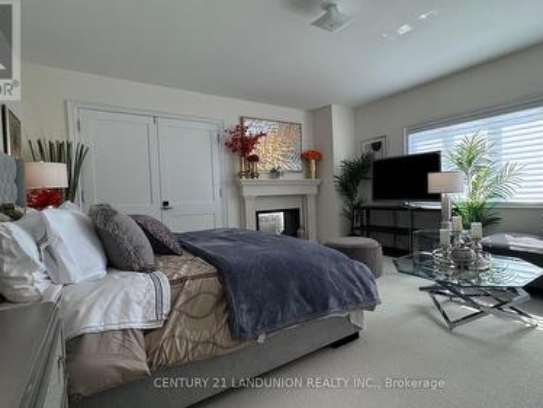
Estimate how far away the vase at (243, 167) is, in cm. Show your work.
Opposite edges: (243, 156), (243, 178)
Real size ≈ 33.0 cm
Size in pixels = 178 - 156 = 22 px
Focal length ≈ 310 px
Depth = focal length * real size / size in pixels = 310 * 33.0 / 22 = 465.0 cm
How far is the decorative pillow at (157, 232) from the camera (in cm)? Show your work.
Opposite edges: (130, 215), (183, 253)
Real size ≈ 42.4 cm
Size in pixels = sqrt((183 - 130)^2 + (253 - 215)^2) = 65 px
Depth = focal length * real size / size in pixels = 310 * 42.4 / 65 = 202.2 cm
